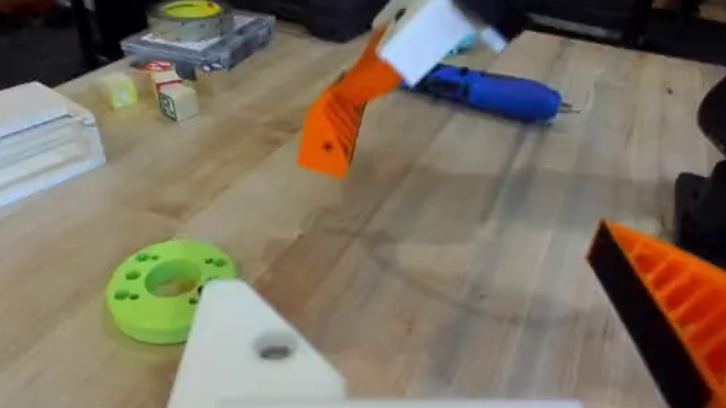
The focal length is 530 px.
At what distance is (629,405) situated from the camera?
331 mm

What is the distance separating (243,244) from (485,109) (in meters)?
0.36

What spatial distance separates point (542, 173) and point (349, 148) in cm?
25.2

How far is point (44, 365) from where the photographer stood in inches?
12.80

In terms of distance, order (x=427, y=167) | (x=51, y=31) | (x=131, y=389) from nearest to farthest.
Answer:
(x=131, y=389)
(x=427, y=167)
(x=51, y=31)

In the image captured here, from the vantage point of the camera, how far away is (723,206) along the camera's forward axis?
0.41 m

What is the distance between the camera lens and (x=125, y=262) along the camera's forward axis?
0.38 m

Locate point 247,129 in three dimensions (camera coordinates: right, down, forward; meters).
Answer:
(-0.128, -0.082, 0.585)

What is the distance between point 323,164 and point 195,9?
0.46m

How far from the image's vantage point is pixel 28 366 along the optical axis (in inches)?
12.73

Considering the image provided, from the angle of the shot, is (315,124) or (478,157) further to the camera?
(478,157)

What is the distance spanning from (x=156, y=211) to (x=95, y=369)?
166 millimetres

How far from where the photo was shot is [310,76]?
0.71 metres

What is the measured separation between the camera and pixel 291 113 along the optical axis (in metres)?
0.62

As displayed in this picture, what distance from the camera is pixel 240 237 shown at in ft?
1.43

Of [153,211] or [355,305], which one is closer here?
[355,305]

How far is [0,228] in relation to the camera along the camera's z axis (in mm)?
428

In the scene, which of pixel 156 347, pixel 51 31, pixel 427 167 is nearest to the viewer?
pixel 156 347

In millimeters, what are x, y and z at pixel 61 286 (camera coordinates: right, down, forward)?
(-221, 61, 380)

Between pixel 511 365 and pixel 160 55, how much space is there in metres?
0.57

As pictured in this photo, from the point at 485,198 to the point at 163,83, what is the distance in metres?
0.38

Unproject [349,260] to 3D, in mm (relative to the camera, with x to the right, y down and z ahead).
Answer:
(-11, 45, 423)
